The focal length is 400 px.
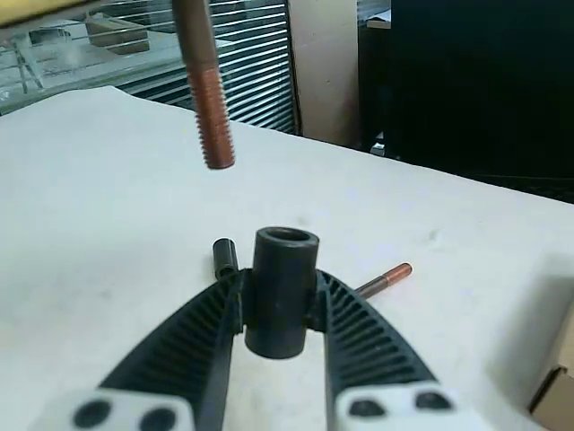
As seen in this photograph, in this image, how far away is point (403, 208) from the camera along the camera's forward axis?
0.397 m

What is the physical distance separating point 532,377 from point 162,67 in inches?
37.50

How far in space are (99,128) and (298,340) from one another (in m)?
0.525

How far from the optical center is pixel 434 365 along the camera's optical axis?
0.248 m

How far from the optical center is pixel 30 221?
0.366m

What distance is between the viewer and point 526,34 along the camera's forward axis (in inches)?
23.13

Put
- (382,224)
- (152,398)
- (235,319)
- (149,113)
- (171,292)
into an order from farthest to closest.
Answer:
(149,113) → (382,224) → (171,292) → (235,319) → (152,398)

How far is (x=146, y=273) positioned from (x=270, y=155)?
23.3 cm

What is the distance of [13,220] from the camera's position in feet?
1.203

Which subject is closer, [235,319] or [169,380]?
[169,380]

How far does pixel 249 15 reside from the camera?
1.195 m

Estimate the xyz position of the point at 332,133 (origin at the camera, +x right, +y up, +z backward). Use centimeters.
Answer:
(13.1, 29.5, -144.4)

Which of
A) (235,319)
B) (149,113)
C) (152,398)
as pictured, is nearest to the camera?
(152,398)

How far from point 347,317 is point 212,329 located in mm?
35

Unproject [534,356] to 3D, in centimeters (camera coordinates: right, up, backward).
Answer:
(15.0, -8.8, -25.5)

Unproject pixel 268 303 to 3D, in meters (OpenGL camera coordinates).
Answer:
(-0.008, -0.026, -0.123)

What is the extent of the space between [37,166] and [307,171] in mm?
304

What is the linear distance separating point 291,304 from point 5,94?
2.727ft

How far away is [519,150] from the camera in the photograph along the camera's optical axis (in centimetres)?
67.5

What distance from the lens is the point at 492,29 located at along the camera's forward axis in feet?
1.971

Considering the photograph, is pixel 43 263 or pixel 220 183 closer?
pixel 43 263

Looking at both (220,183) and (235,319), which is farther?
(220,183)

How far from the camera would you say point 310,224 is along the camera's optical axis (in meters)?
0.372
